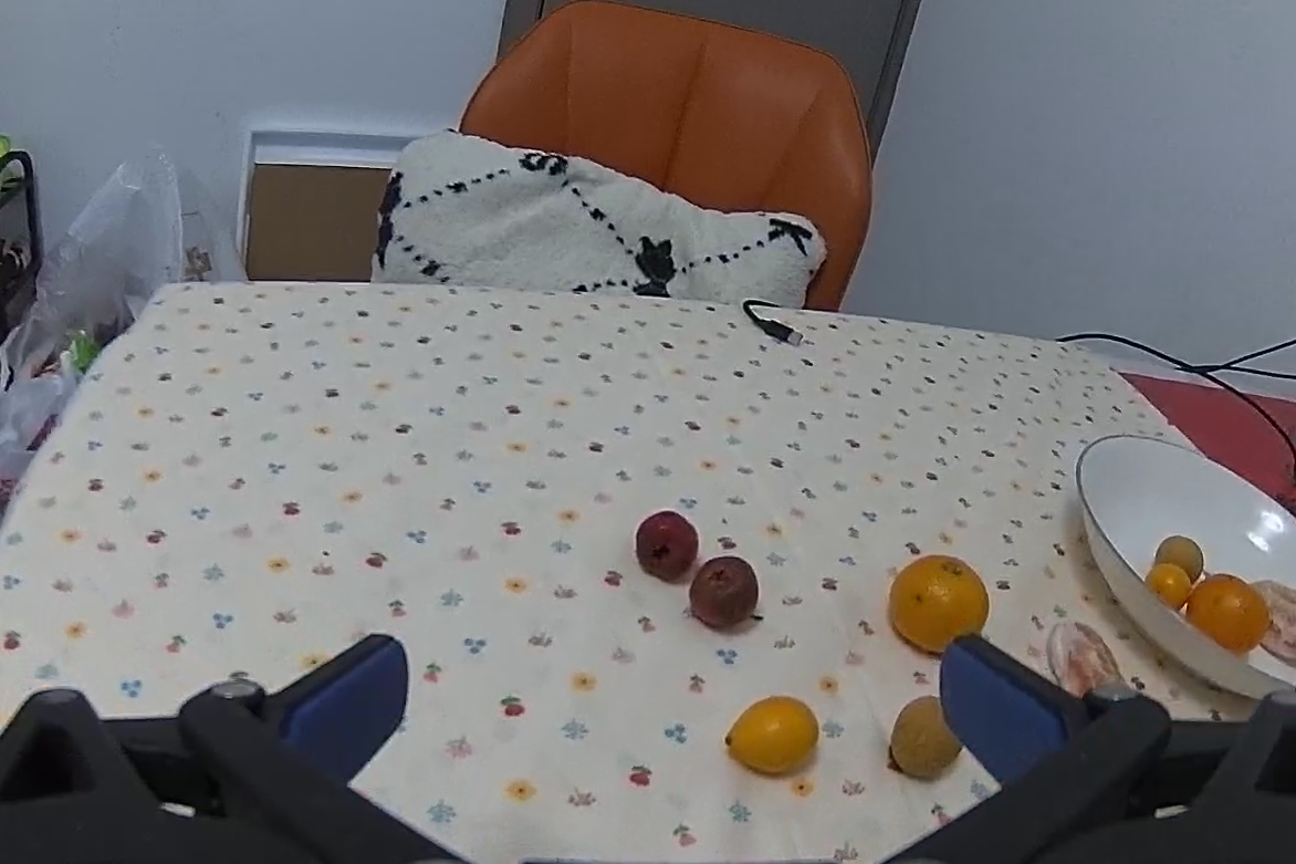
Question: Which way should I push the brownish fruit located at (721, 594) to get it farther from the small orange located at (1225, 609): left or right, from the camera's view?
Answer: left

Question: Were this image turned on its side counterclockwise, would the small orange located at (1225, 609) be shown below or above the brownish fruit located at (721, 594)?
Answer: above

